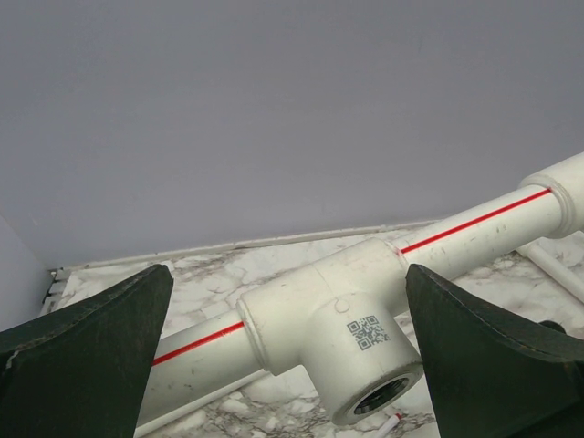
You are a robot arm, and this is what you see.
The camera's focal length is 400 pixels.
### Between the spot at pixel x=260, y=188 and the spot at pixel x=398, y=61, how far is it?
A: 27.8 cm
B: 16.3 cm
A

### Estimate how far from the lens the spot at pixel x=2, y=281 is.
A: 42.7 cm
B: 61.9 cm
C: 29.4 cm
B

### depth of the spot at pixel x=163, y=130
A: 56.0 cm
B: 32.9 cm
A

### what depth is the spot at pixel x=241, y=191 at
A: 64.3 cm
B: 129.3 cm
A

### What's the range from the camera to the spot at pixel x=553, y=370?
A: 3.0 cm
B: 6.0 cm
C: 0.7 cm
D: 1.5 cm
B

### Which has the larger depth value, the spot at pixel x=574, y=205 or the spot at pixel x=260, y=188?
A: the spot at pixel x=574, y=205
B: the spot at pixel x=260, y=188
B

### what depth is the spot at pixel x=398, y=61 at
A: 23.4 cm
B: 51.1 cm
B

